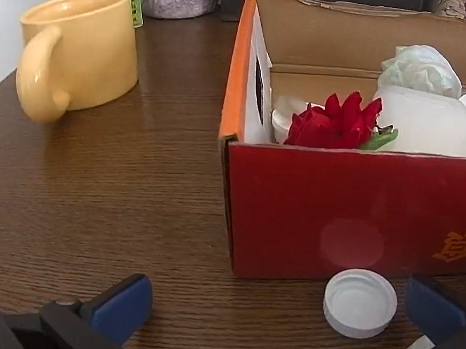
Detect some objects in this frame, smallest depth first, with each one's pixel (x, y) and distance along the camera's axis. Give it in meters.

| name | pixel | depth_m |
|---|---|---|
| white bottle cap | [358, 303] | 0.149 |
| red artificial flower | [333, 125] | 0.178 |

